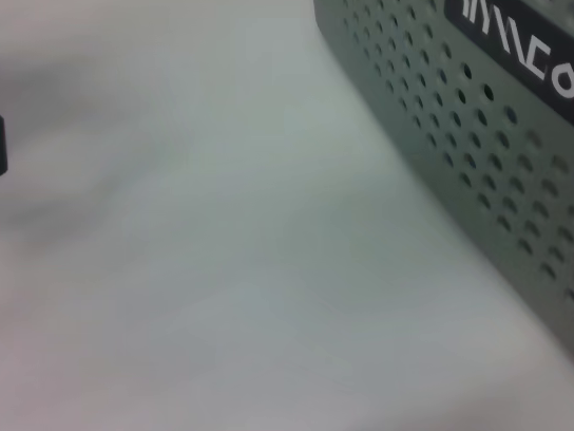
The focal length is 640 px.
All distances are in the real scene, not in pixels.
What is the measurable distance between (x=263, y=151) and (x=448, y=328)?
113 mm

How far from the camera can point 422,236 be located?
0.837 feet

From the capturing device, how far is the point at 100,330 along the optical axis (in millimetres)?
247

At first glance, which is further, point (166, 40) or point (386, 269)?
point (166, 40)

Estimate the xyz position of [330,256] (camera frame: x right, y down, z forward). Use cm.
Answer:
(1.7, 1.6, 25.4)

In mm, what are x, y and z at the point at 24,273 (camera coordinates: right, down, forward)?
(-107, 24, 265)

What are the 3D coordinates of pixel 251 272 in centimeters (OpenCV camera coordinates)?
(-1.4, 2.2, 25.4)

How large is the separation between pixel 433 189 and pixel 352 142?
4.8cm

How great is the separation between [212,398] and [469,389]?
0.292 ft

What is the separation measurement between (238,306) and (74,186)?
0.100 m

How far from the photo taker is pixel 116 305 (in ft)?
0.827

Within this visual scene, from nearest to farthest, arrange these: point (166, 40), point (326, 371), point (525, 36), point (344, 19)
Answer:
point (525, 36) → point (326, 371) → point (344, 19) → point (166, 40)

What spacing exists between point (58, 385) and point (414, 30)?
0.581 feet

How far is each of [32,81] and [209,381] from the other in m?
0.191

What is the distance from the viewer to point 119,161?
0.962 ft

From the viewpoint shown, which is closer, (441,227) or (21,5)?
(441,227)

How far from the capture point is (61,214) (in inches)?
11.00

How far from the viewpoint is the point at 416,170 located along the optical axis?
0.262 metres

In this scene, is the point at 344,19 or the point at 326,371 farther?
the point at 344,19

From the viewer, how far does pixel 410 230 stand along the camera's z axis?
0.843 ft

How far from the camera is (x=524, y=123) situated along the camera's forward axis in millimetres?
173

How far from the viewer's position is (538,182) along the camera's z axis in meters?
0.180

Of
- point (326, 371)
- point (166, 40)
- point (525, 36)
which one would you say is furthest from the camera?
point (166, 40)
